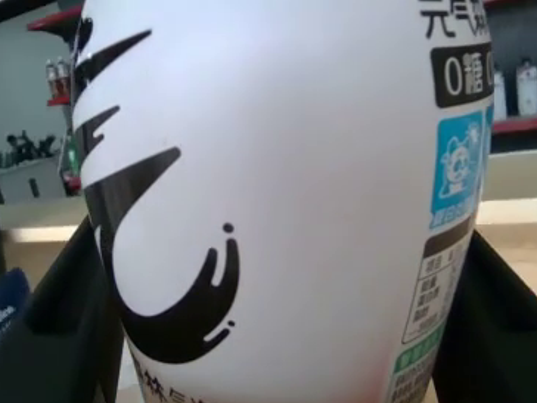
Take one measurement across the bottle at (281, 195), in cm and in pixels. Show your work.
Actual span ≈ 6.1 cm
Opposite edges: (86, 195), (478, 195)
Apparent span = 478 − 86 = 392 px
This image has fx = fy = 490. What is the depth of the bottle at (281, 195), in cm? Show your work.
Distance = focal length × actual span ÷ apparent span = 490 × 6.1 ÷ 392 = 7.6 cm
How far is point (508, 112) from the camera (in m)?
1.762
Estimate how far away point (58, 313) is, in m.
0.088
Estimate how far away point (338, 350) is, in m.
0.074
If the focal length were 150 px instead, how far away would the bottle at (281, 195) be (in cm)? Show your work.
Distance = focal length × actual span ÷ apparent span = 150 × 6.1 ÷ 392 = 2.3 cm
